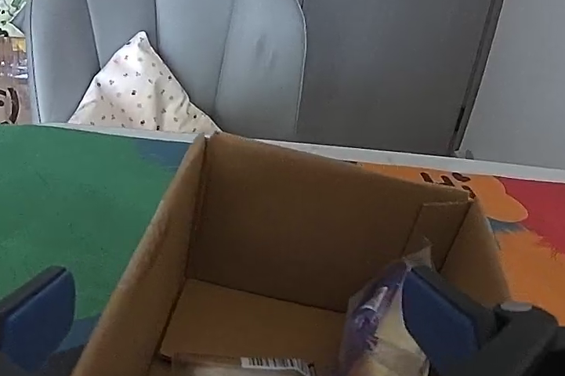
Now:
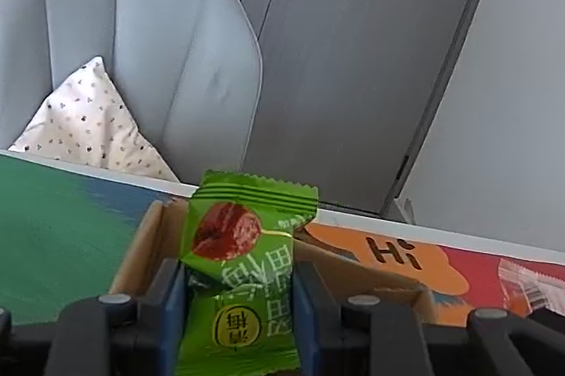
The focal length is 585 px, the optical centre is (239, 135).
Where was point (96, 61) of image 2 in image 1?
[140, 36]
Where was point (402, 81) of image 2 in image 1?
[450, 32]
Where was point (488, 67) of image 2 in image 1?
[533, 9]
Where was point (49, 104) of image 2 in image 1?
[98, 82]
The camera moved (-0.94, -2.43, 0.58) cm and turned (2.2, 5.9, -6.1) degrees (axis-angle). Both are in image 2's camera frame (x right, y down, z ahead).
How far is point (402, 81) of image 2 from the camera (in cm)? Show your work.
Match in image 1: (450, 32)
Lens distortion: too large to triangulate
Estimated depth ≈ 203.8 cm
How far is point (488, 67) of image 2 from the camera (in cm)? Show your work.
Match in image 1: (533, 9)
Lens distortion: too large to triangulate
Estimated depth ≈ 177.6 cm
